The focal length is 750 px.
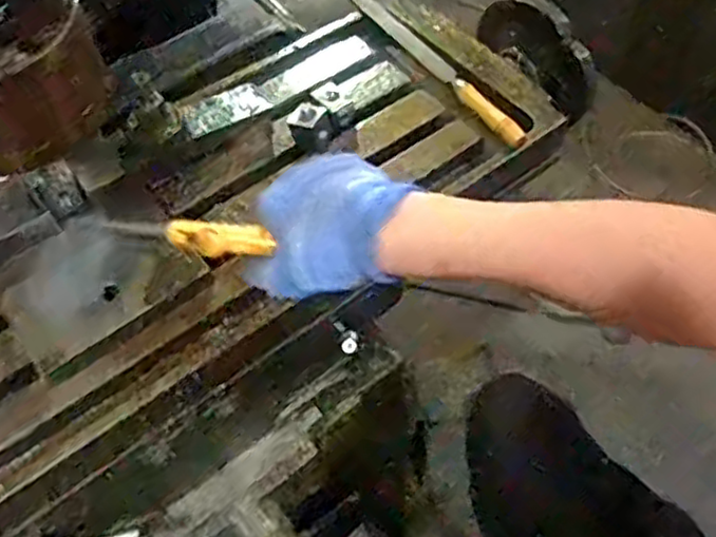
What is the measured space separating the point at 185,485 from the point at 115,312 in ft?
0.60

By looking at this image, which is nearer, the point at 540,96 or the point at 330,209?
the point at 330,209

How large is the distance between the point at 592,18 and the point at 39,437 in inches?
69.80

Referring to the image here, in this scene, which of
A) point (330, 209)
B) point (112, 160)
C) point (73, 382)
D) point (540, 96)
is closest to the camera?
point (330, 209)

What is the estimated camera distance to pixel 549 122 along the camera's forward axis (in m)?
0.64

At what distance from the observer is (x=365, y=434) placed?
0.71m

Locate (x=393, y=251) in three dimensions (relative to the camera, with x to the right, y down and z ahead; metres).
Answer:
(0.021, -0.011, 0.443)

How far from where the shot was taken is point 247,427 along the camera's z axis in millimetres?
668

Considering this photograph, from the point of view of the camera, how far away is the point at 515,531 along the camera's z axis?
68.5 cm

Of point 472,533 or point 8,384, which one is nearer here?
point 8,384

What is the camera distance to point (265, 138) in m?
0.65

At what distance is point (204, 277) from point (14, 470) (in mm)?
168

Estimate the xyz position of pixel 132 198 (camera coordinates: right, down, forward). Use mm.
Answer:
(-176, -56, 587)

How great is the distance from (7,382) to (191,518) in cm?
19.5

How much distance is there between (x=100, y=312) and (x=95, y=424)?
7.3 centimetres

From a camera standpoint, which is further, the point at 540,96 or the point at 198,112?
the point at 540,96

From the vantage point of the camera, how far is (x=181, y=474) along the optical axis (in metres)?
0.64

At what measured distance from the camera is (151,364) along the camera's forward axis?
53.5 cm

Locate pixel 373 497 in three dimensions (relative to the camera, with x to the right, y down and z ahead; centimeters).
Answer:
(1.4, 19.8, 69.5)

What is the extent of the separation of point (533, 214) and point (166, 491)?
38.7 cm

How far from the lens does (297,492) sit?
676mm

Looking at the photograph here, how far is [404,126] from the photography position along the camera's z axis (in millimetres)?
643

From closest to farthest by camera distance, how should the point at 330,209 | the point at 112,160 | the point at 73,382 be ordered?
the point at 330,209 < the point at 73,382 < the point at 112,160
